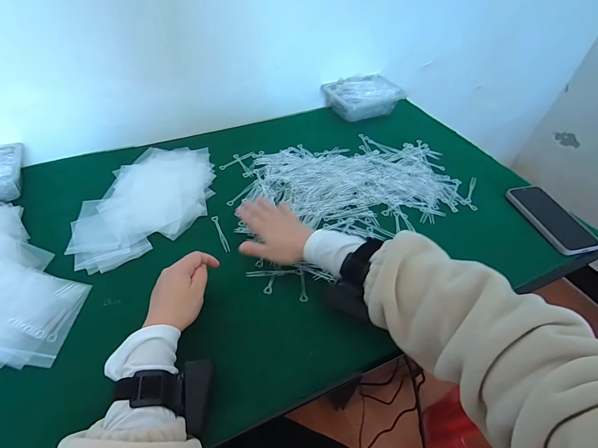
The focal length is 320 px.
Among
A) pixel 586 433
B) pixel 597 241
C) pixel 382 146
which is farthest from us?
pixel 382 146

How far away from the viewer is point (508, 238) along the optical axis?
1.951ft

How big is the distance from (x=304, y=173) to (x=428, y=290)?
0.368 m

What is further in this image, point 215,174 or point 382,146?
point 382,146

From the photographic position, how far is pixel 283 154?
69.3 centimetres

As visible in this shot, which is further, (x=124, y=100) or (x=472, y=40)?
(x=472, y=40)

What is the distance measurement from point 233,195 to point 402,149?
0.391 m

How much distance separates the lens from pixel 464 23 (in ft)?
3.456

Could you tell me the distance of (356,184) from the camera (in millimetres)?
637

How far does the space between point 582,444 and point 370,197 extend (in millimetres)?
454

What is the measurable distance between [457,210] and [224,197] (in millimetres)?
430

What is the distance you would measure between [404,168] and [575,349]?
0.470 m

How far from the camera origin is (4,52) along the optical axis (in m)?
0.649

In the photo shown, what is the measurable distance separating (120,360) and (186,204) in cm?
28.7

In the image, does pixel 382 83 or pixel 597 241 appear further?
pixel 382 83

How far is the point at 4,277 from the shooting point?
1.408 feet

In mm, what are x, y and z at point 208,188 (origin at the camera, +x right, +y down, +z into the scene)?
(-173, -66, 614)

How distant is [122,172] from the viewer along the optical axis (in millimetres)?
613

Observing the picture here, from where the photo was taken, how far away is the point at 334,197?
61.3 cm

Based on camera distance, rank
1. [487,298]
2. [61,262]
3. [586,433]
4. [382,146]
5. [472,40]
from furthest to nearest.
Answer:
[472,40], [382,146], [61,262], [487,298], [586,433]

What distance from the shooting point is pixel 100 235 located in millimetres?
514

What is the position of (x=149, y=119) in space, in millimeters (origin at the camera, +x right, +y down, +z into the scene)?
(-365, -255, 791)

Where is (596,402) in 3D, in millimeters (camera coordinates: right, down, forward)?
(197, 119, 218)
